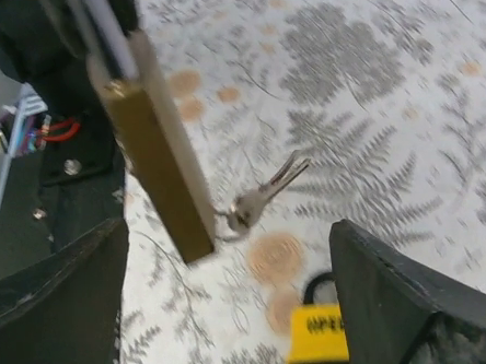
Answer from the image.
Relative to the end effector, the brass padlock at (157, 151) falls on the left.
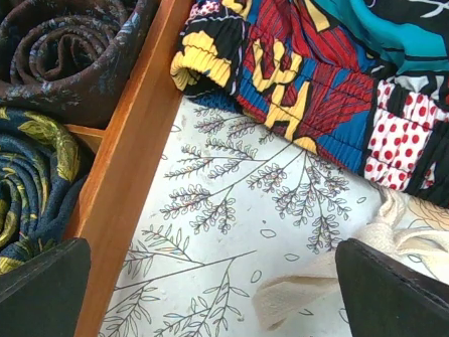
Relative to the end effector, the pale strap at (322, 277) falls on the right.
